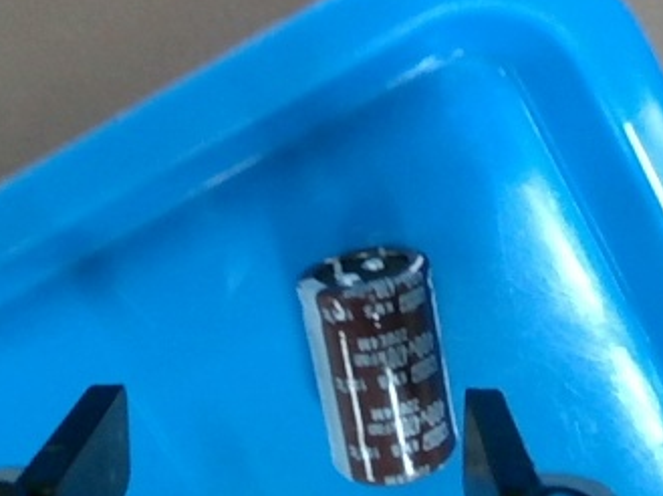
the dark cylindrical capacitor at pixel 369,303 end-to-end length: 2.0 inches
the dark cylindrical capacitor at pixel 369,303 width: 1.1 inches
